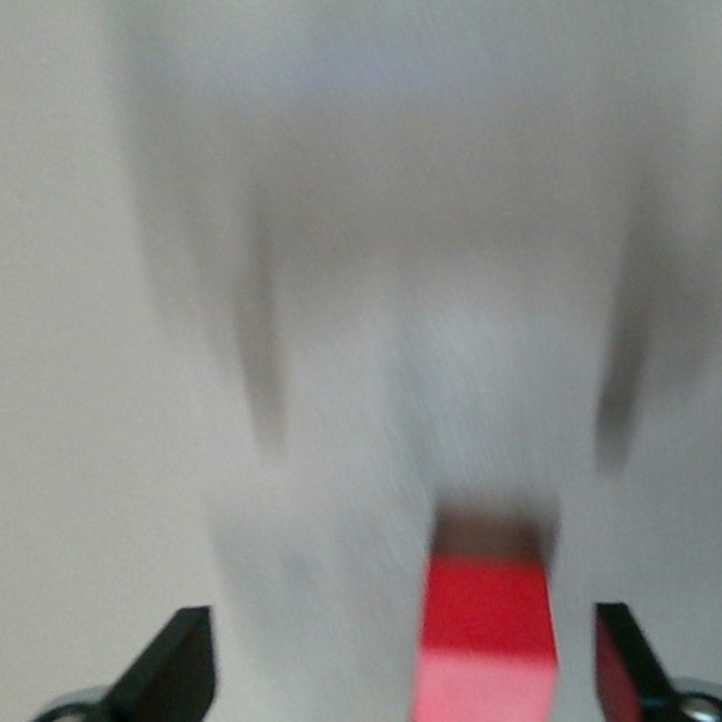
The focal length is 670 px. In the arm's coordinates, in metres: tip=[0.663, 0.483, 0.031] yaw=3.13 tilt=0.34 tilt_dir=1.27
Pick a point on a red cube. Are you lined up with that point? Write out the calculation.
Red cube: pixel (488, 638)
Spot straight below the gripper: (425, 513)
Offset right in the picture ≈ 0.020 m
Offset up in the picture ≈ -0.013 m
Picture right, in the arm's axes = (cos(yaw), sin(yaw)) = (cos(3.13), sin(3.13)) = (-1.000, 0.012)
Picture up, in the arm's axes = (-sin(yaw), cos(yaw)) = (-0.012, -1.000)
Move = offset right · picture right + offset up · picture up = 0.020 · (-1.000, 0.012) + (-0.013) · (-0.012, -1.000) = (-0.020, 0.013) m
Target = tip + move = (0.663, 0.483) + (-0.020, 0.013) = (0.643, 0.496) m
Length of the move = √((-0.020)² + 0.013²) = 0.024 m
Lined up (within 0.02 m)? 0.024 ≥ 0.02, so no
